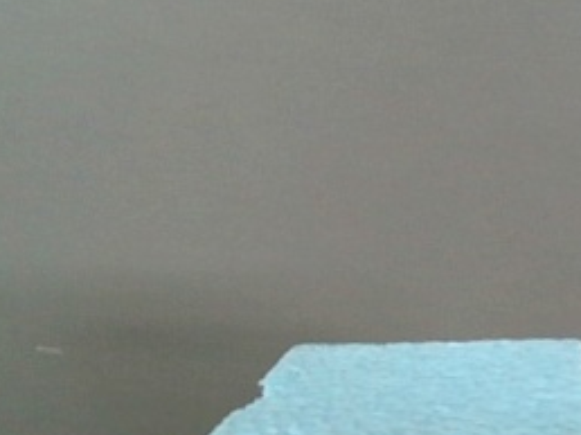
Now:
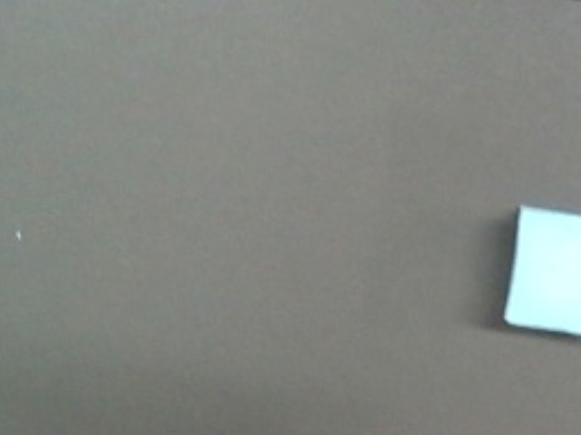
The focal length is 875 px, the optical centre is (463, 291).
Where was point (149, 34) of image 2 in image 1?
[170, 82]
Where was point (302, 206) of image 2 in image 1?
[399, 265]
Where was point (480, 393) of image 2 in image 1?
out of view
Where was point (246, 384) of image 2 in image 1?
out of view
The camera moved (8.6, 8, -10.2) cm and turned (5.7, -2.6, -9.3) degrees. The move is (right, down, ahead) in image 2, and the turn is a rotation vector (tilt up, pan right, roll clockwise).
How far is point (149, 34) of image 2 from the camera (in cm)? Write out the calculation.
Match in image 1: (170, 82)
Lens distortion: small
Corrected for the turn = (170, 82) rotated by (-5.7, 2.6, 9.3) degrees = (248, 134)
Disparity in y = 134 - 34 = 100 px
Pixels from centre = 134 - 291 = -157 px
Depth = (focal length × move down - pixels from centre × move ahead) / disparity = (875 × 8 - (-157) × (-10.2)) / 100 = (7000 - 1601.4) / 100 = 5398.6 / 100 = 54.0 cm
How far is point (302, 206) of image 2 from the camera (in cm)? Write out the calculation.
Match in image 1: (399, 265)
Lens distortion: small
Corrected for the turn = (399, 265) rotated by (-5.7, 2.6, 9.3) degrees = (437, 345)
Disparity in y = 345 - 206 = 139 px
Pixels from centre = 345 - 291 = 54 px
Depth = (focal length × move down - pixels from centre × move ahead) / disparity = (875 × 8 - 54 × (-10.2)) / 139 = (7000 - (-550.8)) / 139 = 7550.8 / 139 = 54.3 cm
